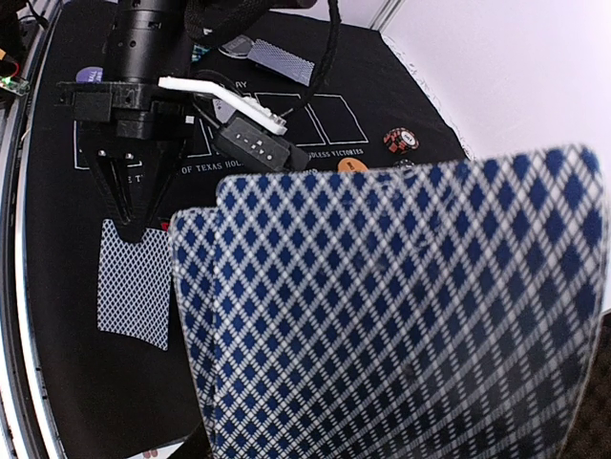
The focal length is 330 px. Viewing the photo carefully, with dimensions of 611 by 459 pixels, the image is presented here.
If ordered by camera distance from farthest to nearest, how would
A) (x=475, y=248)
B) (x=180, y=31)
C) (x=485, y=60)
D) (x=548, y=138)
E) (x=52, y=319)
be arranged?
1. (x=485, y=60)
2. (x=548, y=138)
3. (x=52, y=319)
4. (x=180, y=31)
5. (x=475, y=248)

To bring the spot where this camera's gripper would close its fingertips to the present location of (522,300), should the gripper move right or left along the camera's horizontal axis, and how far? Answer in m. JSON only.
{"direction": "right", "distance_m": 0.029}

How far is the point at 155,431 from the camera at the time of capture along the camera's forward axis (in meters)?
0.20

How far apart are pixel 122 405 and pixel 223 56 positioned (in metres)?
0.45

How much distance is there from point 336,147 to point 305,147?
0.153 feet

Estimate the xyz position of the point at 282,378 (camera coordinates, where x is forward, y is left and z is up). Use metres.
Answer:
(0.051, 0.004, -0.025)

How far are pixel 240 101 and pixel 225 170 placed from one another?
0.18 meters

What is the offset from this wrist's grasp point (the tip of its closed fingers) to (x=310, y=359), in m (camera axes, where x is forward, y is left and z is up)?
(-0.043, 0.001, 0.031)

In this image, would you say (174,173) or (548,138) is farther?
(548,138)

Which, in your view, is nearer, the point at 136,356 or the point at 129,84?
the point at 129,84

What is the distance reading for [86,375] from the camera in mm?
188

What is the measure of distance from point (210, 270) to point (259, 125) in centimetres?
12.8

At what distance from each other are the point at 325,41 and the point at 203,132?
355 mm

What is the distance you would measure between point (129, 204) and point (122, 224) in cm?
1.5

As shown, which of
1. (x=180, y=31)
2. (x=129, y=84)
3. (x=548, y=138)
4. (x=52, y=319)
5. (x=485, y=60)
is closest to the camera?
(x=129, y=84)

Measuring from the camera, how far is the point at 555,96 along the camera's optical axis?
424mm

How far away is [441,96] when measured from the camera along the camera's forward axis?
63.3cm

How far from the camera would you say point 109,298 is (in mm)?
199

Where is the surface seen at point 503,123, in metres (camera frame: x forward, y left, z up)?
(0.525, -0.376, 0.199)

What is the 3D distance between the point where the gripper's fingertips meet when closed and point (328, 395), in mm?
49

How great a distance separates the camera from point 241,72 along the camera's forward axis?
418 millimetres

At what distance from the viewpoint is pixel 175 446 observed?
20.2 centimetres

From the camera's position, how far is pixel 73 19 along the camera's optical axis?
0.33 metres

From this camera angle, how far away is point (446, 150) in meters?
0.54

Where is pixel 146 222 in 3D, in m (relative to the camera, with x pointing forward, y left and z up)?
(0.193, 0.104, 0.004)

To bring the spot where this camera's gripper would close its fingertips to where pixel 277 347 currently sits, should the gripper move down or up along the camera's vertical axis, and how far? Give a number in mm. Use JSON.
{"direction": "up", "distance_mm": 33}

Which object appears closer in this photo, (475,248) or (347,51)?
(475,248)
